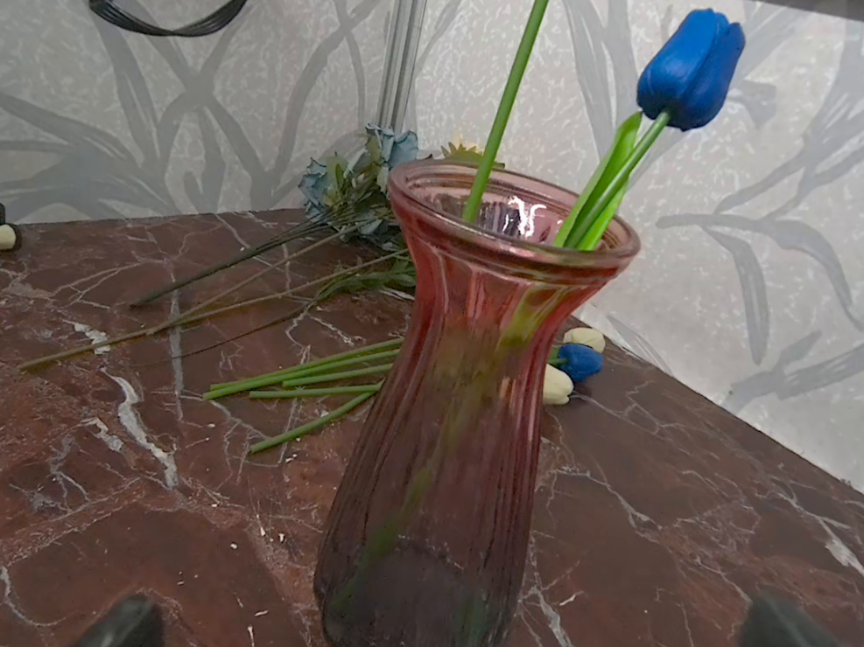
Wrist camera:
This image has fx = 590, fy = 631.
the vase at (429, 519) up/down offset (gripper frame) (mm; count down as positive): 106
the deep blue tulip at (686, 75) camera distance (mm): 227
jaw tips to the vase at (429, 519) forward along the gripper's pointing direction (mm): 118
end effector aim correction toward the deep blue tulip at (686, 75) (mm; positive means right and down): [96, -53]
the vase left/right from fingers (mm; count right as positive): -5
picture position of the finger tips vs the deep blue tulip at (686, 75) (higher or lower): lower
